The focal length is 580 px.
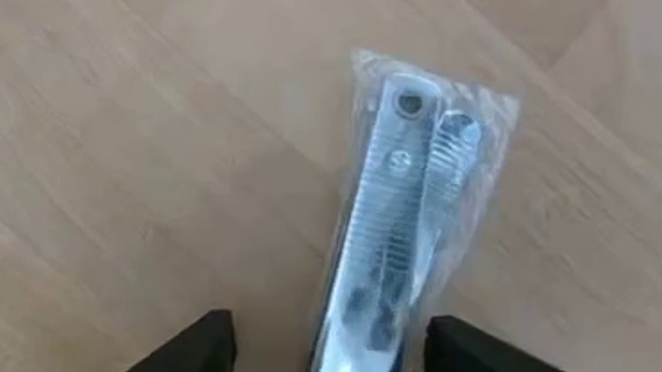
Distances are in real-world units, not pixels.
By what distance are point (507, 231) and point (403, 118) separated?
0.100ft

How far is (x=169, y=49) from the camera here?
110mm

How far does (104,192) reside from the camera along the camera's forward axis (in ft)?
0.339

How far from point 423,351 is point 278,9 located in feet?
0.233

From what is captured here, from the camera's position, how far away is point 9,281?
9.7 centimetres

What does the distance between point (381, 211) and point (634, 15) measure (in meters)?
0.070

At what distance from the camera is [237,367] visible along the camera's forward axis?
10.3 cm

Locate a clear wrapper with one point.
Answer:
(381,251)

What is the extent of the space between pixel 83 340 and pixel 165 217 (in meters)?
0.027

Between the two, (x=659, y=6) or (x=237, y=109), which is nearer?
(x=237, y=109)

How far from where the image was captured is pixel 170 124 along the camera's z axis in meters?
0.108

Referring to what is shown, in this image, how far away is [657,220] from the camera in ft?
0.405

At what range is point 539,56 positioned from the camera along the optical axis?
0.408ft

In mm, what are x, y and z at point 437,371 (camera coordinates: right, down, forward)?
(18, 31, 97)

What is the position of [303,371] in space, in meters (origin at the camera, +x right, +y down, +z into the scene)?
(-0.005, 0.035, 0.105)

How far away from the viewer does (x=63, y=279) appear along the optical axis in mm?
99
